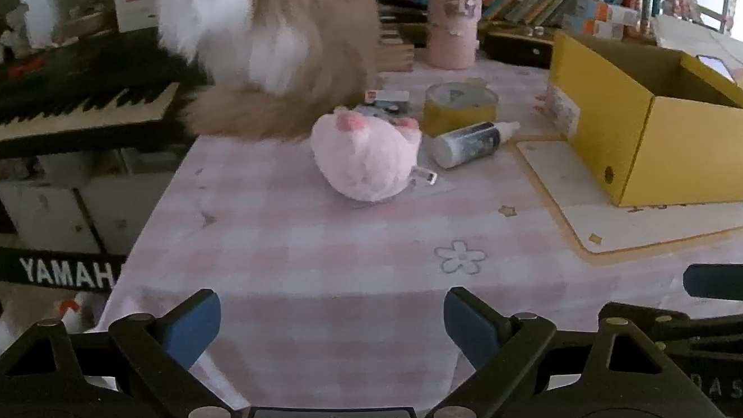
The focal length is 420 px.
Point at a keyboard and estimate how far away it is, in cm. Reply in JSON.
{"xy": [115, 91], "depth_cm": 62.3}
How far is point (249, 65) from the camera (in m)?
0.462
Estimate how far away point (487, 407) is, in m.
0.062
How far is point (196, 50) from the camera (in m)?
0.455
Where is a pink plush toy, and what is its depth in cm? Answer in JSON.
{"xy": [365, 157], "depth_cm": 32.4}
